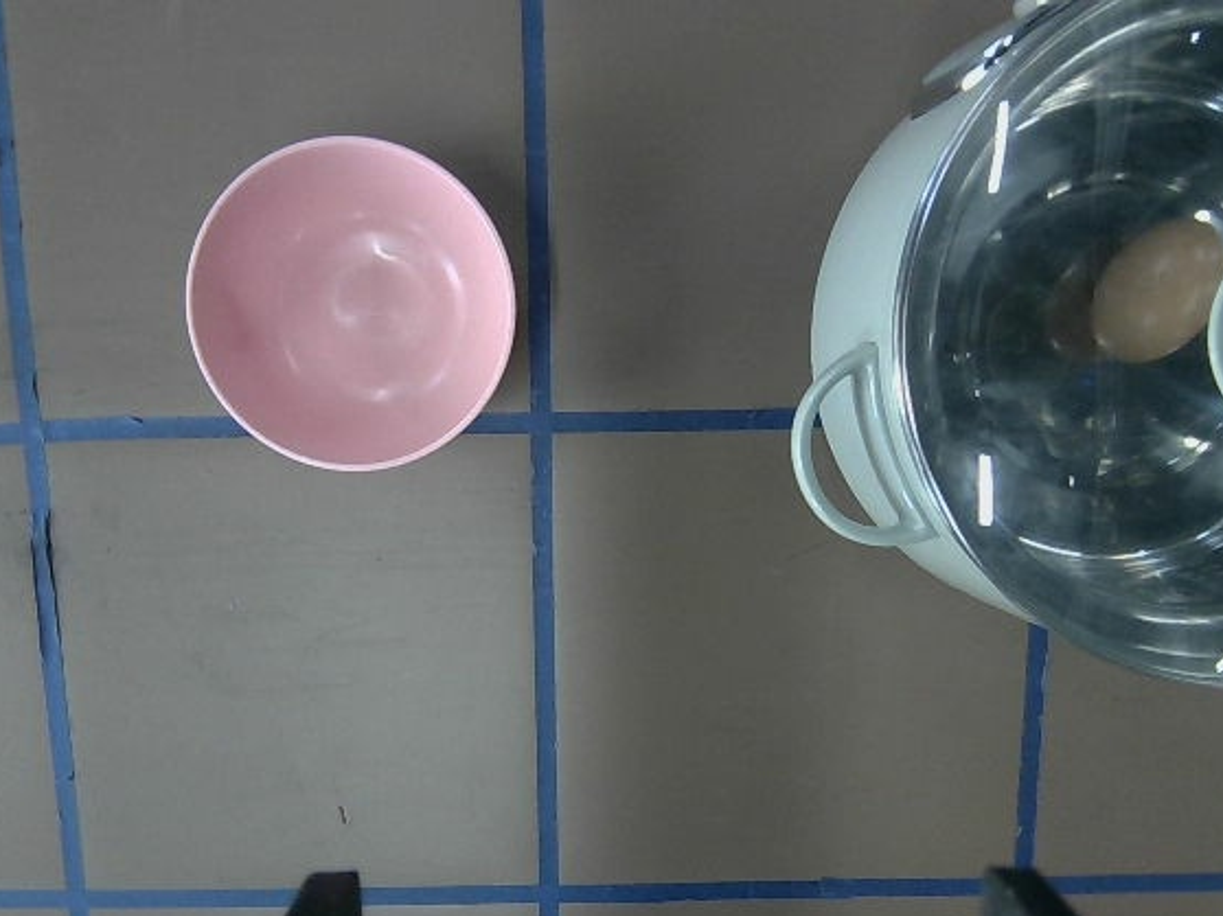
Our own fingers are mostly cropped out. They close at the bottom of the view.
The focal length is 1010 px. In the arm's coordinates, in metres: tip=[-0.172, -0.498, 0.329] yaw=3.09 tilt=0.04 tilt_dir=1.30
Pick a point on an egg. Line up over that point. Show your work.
Egg: pixel (1153, 296)
Spot straight below the gripper: (618, 549)
Error right in the image ~ 0.208 m
Error up in the image ~ 0.111 m
Image right, in the arm's axes = (cos(yaw), sin(yaw)) = (cos(3.09), sin(3.09)) = (-0.999, 0.052)
Image up, in the arm's axes = (-sin(yaw), cos(yaw)) = (-0.052, -0.999)
Move = error right * image right + error up * image up = 0.208 * (-0.999, 0.052) + 0.111 * (-0.052, -0.999) = (-0.214, -0.100) m
Goal = tip + move = (-0.172, -0.498) + (-0.214, -0.100) = (-0.386, -0.598) m
Length of the move = sqrt((-0.214)**2 + (-0.100)**2) = 0.236 m
Lined up to begin with (within 0.02 m)? 0.236 >= 0.02, so no
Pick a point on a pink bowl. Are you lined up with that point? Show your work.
Pink bowl: pixel (349, 275)
Spot straight below the gripper: (618, 549)
Error right in the image ~ -0.122 m
Error up in the image ~ 0.128 m
Image right, in the arm's axes = (cos(yaw), sin(yaw)) = (cos(3.09), sin(3.09)) = (-0.999, 0.052)
Image up, in the arm's axes = (-sin(yaw), cos(yaw)) = (-0.052, -0.999)
Move = error right * image right + error up * image up = -0.122 * (-0.999, 0.052) + 0.128 * (-0.052, -0.999) = (0.115, -0.134) m
Goal = tip + move = (-0.172, -0.498) + (0.115, -0.134) = (-0.057, -0.632) m
Length of the move = sqrt(0.115**2 + (-0.134)**2) = 0.177 m
Lined up (within 0.02 m)? 0.177 >= 0.02, so no
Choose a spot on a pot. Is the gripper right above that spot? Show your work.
Pot: pixel (1046, 393)
Spot straight below the gripper: (618, 549)
Error right in the image ~ 0.179 m
Error up in the image ~ 0.073 m
Image right, in the arm's axes = (cos(yaw), sin(yaw)) = (cos(3.09), sin(3.09)) = (-0.999, 0.052)
Image up, in the arm's axes = (-sin(yaw), cos(yaw)) = (-0.052, -0.999)
Move = error right * image right + error up * image up = 0.179 * (-0.999, 0.052) + 0.073 * (-0.052, -0.999) = (-0.183, -0.064) m
Goal = tip + move = (-0.172, -0.498) + (-0.183, -0.064) = (-0.355, -0.562) m
Length of the move = sqrt((-0.183)**2 + (-0.064)**2) = 0.194 m
Lined up (within 0.02 m)? 0.194 >= 0.02, so no
